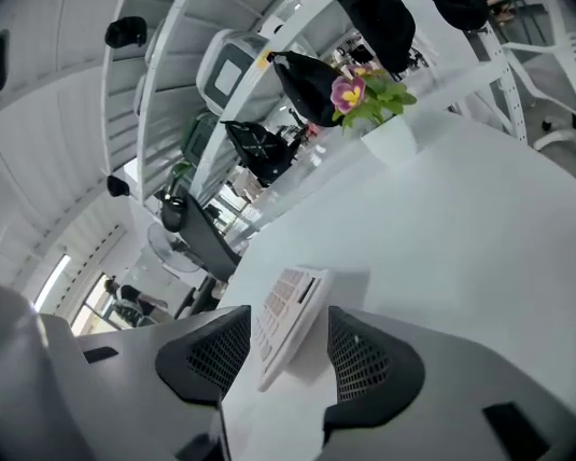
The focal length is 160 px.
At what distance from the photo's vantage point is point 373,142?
201mm

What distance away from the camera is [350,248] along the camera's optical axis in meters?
0.197

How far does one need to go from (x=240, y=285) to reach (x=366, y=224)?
1.105ft

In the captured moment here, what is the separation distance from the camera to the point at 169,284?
3.058 meters

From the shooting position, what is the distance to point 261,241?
0.494 metres

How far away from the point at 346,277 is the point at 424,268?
82mm

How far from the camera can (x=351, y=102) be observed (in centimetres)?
16.9

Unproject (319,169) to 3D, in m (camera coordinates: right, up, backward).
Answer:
(0.117, 0.227, -0.582)

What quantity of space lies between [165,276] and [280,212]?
3784 mm

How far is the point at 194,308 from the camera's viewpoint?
481 mm

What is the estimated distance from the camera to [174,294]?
3033mm

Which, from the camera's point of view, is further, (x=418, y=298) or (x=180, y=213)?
(x=180, y=213)

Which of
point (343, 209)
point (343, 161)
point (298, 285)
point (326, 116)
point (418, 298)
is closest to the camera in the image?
point (418, 298)

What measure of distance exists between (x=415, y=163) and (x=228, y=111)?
1.814ft

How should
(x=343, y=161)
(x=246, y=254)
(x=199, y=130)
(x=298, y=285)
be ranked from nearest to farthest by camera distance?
1. (x=298, y=285)
2. (x=343, y=161)
3. (x=246, y=254)
4. (x=199, y=130)

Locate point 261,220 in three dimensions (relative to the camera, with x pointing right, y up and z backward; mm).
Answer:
(-136, 52, -816)

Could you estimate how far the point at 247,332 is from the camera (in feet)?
0.305

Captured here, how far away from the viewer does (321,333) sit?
0.149 metres

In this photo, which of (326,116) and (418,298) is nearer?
(418,298)

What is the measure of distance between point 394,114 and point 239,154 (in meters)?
0.487

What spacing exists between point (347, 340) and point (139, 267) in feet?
14.478

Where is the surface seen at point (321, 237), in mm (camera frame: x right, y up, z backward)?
(54, -11, -262)

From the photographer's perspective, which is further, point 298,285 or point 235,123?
point 235,123
